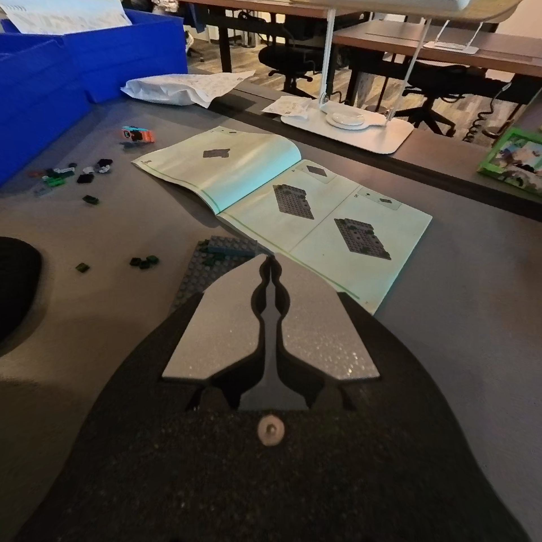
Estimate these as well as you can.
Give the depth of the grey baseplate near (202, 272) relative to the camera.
22.2 centimeters
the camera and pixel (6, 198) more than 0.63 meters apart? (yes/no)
No
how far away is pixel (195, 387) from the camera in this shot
6.2 centimeters
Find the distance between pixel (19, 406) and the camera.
15.2 centimeters
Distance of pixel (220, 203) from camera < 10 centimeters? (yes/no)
No
